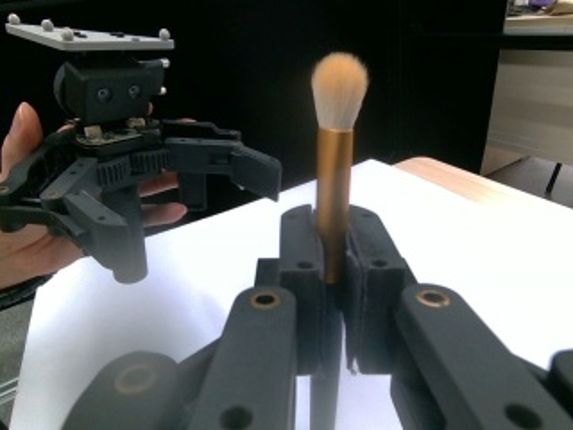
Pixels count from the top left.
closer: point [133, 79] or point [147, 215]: Point [133, 79]
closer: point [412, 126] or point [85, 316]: Point [85, 316]
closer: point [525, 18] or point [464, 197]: Point [464, 197]
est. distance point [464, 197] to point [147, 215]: 421 millimetres
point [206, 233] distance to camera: 504 millimetres
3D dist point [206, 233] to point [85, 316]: 168 millimetres
